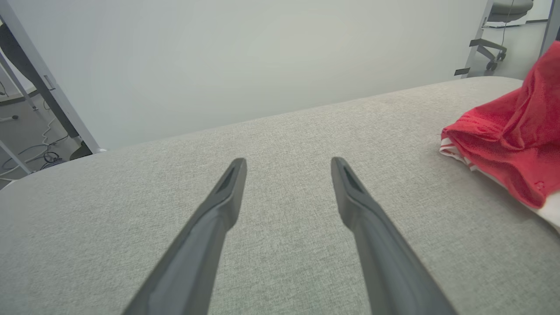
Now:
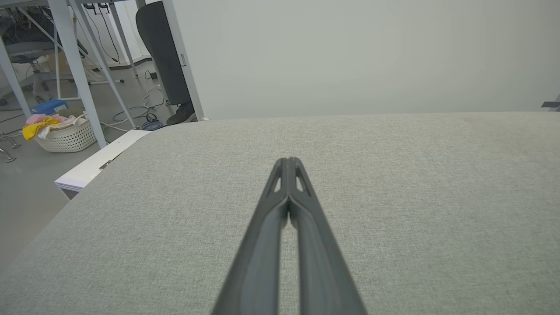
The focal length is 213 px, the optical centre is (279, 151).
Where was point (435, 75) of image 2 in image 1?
[350, 60]
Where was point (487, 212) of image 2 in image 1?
[428, 224]
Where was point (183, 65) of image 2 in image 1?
[52, 89]
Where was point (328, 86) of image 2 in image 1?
[243, 88]
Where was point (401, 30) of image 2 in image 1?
[306, 15]
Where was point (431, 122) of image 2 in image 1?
[350, 111]
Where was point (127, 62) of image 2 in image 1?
[20, 93]
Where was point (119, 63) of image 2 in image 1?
[7, 96]
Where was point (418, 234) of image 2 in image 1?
[345, 290]
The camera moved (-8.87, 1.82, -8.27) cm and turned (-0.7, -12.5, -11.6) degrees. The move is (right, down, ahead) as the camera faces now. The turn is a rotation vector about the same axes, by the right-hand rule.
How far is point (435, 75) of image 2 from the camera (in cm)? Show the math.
Same point in image 1: (350, 60)
Lens distortion: small
Without the rotation = (350, 60) rotated by (0.7, 12.5, 11.6) degrees = (427, 69)
Disparity in x = 427 - 435 = -8 px, too small to triangulate
Depth ≈ 62.3 cm
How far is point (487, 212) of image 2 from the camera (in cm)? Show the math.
Same point in image 1: (428, 224)
Lens distortion: too large to triangulate
Depth ≈ 23.1 cm
